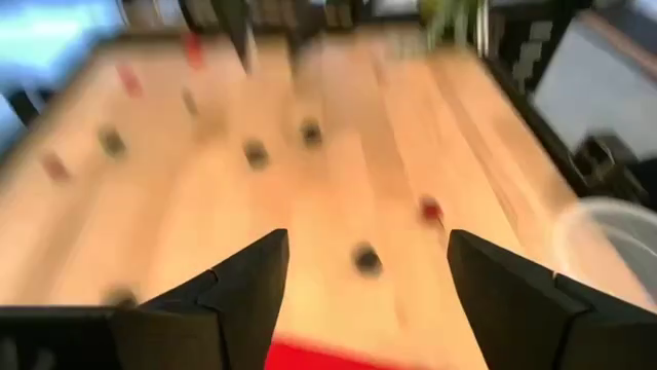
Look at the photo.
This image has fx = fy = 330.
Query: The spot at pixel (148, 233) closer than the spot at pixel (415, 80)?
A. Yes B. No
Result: A
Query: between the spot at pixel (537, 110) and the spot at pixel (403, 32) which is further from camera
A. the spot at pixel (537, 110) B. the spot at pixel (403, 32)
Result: B
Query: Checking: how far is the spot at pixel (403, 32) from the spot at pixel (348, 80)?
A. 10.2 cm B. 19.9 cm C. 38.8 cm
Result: B
